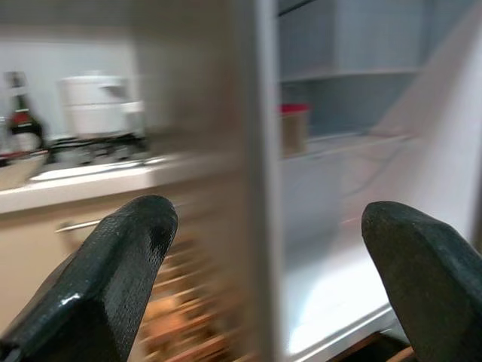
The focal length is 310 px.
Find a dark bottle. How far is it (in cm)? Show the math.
Position in the image: (24, 126)
Opposite edges: (17, 71), (29, 152)
Apparent size = √((29 − 17)² + (152 − 71)²) = 82 px
True size ≈ 23.3 cm
Depth = focal length × true size / apparent size = 310 × 23.3 / 82 = 88.1 cm
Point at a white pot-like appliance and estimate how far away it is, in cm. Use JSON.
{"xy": [98, 108], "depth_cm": 86.8}
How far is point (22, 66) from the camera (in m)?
0.868
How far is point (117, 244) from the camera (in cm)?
6.6
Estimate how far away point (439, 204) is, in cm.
49.2
